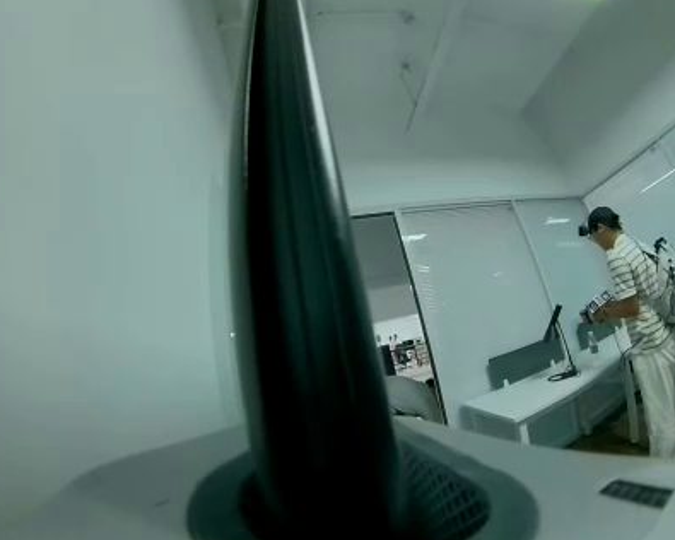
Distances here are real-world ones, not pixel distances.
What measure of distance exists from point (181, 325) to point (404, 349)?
3205mm

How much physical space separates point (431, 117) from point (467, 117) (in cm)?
44.9

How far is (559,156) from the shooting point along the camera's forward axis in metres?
2.303

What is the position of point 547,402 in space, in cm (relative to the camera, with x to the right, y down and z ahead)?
(108.1, 68.2, 98.7)

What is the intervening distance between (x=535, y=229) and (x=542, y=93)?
186.3 centimetres

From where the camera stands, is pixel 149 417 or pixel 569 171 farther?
pixel 569 171

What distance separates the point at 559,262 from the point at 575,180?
3.997ft

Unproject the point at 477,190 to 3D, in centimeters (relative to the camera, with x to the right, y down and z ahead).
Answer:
(125.1, -73.6, 209.1)

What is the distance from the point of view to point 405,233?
6.362ft

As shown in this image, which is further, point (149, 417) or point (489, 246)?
point (489, 246)

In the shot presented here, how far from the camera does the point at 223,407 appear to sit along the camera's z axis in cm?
83.2

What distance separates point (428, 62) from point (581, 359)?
2.638 meters

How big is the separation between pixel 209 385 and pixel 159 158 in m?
0.758

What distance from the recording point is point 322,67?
183.5cm

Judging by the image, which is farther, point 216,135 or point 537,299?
point 537,299

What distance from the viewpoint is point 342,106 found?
2.241 metres

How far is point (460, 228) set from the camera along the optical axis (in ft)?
6.452

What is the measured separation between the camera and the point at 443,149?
2.228 m

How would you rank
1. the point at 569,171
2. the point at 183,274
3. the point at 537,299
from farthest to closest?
the point at 569,171
the point at 537,299
the point at 183,274

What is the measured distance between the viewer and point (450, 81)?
2077 mm

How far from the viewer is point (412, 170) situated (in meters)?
2.136

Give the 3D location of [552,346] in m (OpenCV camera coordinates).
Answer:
(1.698, 0.590, 1.594)

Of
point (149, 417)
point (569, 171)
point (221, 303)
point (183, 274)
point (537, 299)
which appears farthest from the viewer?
point (569, 171)
